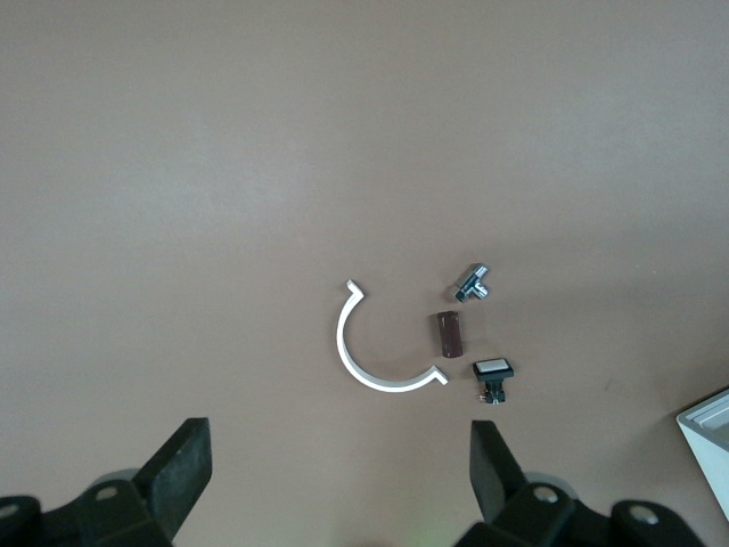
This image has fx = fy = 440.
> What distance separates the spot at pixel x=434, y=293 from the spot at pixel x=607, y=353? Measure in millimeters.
271
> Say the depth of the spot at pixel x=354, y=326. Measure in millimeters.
636
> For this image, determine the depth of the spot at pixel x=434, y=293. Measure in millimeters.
627
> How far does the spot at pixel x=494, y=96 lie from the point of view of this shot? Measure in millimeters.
585
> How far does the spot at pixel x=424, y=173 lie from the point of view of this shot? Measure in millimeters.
601
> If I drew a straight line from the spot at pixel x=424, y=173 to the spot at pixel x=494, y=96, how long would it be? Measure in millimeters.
137
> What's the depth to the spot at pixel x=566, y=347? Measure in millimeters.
638
